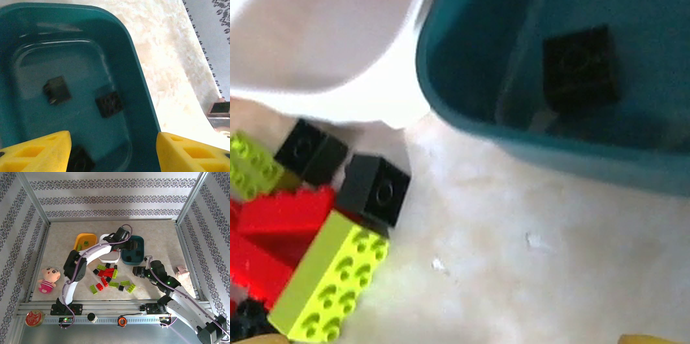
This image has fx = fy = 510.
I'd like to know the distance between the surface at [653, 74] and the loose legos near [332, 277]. 0.184 m
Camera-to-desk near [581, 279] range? 0.226 m
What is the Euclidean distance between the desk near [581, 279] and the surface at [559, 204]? 0.037 m
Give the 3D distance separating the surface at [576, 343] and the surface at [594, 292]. 0.023 m
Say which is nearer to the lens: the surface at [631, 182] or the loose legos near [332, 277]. the surface at [631, 182]
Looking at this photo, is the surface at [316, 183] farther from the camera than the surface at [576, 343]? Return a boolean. true
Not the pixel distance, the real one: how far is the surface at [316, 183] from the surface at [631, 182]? 0.181 m
